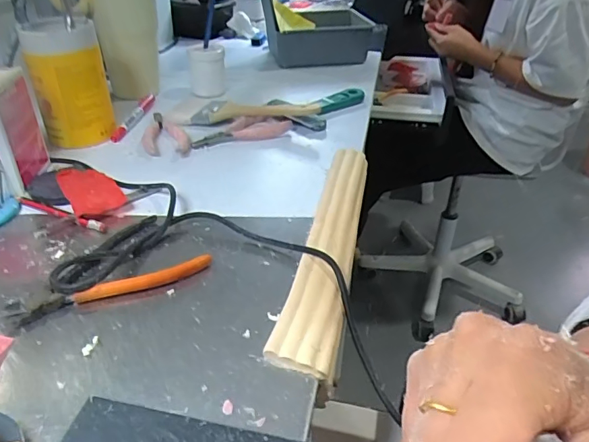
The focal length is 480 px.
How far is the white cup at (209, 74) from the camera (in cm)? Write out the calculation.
Edges: (211, 44), (211, 98)
Actual size parallel to the image plane: about 8.1 cm
Apparent size = 98 - 44 = 54 px
Distance = focal length * actual size / apparent size = 480 * 8.1 / 54 = 72.0 cm
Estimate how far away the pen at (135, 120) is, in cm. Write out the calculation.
Edges: (154, 95), (112, 142)
Actual size parallel to the image plane: about 8.4 cm
Apparent size = sqrt((154 - 112)^2 + (142 - 95)^2) = 63 px
Distance = focal length * actual size / apparent size = 480 * 8.4 / 63 = 64.0 cm
